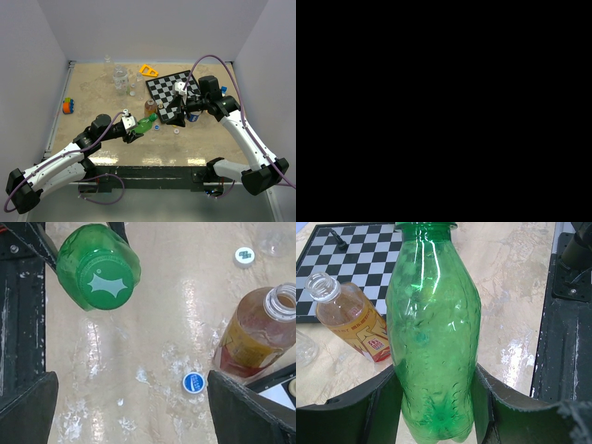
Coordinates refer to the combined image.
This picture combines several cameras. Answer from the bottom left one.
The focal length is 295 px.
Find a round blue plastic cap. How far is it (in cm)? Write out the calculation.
Pixel: (193, 382)
Edge pixels: (193, 372), (193, 393)
Span in pixels = 393 - 372 = 21 px
Real span: about 2.8 cm
Depth = focal length * real span / span in pixels = 295 * 2.8 / 21 = 39.3 cm
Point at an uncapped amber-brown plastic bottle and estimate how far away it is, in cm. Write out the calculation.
Pixel: (259, 335)
Edge pixels: (233, 315), (292, 346)
Span in pixels = sqrt((292 - 233)^2 + (346 - 315)^2) = 67 px
Real span: about 5.9 cm
Depth = focal length * real span / span in pixels = 295 * 5.9 / 67 = 26.0 cm
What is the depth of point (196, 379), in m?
0.39
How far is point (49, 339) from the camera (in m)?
0.45
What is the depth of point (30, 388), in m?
0.12
